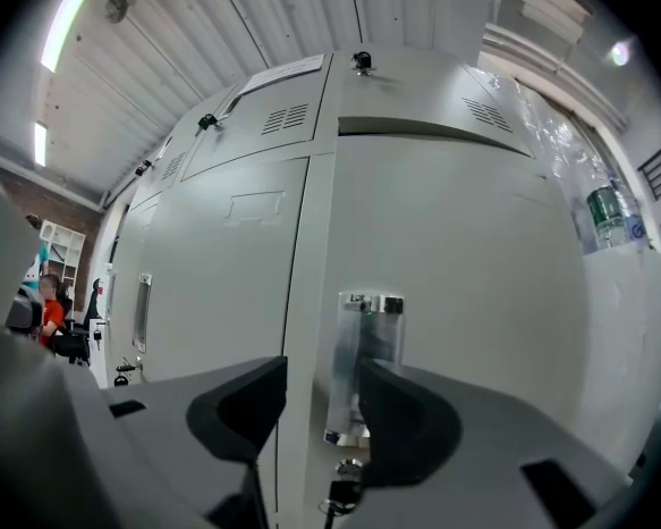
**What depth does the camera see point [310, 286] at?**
13.4 cm

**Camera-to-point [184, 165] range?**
25.3 cm

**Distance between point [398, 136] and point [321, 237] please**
14.4 cm

